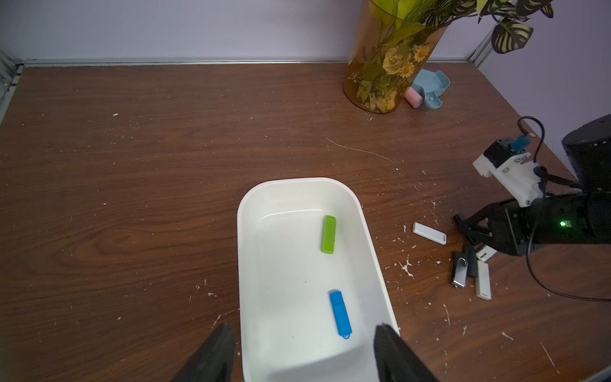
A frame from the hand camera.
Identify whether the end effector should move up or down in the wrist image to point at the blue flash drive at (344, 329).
Down

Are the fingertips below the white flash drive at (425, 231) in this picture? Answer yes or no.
Yes

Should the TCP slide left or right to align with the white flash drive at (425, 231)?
Right

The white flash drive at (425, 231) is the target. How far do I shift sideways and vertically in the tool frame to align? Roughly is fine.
Right by 8 in and down by 5 in

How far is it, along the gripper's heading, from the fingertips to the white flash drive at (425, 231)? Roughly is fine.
10 in

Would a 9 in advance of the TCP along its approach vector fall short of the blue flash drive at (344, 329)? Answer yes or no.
No

